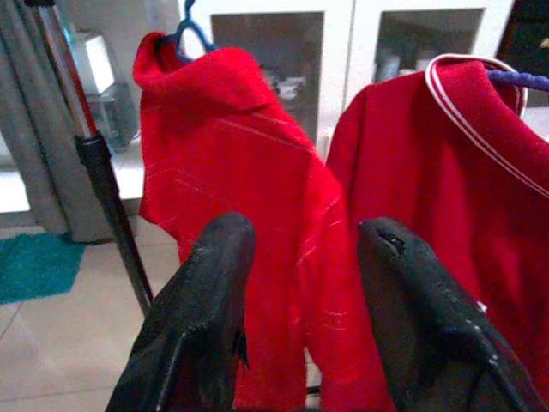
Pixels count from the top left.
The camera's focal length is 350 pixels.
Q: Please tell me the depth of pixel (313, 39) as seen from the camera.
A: 75.7 centimetres
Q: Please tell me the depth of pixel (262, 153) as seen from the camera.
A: 29.4 centimetres
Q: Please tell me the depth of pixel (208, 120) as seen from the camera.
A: 30.9 centimetres
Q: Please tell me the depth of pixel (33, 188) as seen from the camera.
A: 105.5 centimetres
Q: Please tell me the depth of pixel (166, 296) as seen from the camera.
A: 6.5 centimetres
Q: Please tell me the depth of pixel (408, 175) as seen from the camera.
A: 31.3 centimetres
